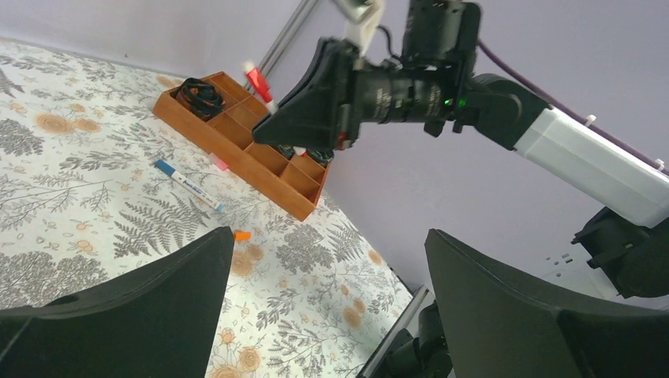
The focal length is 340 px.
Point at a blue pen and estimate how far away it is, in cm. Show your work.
Pixel: (161, 164)
Opposite edges: (157, 161), (222, 210)
Span in pixels = √((222 - 157)² + (210 - 161)²) = 81 px
Physical span ≈ 12.4 cm
Depth = focal length × physical span / span in pixels = 340 × 12.4 / 81 = 52.0 cm
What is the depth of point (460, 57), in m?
0.32
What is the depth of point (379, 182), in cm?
86.5
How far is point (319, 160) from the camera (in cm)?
81.5
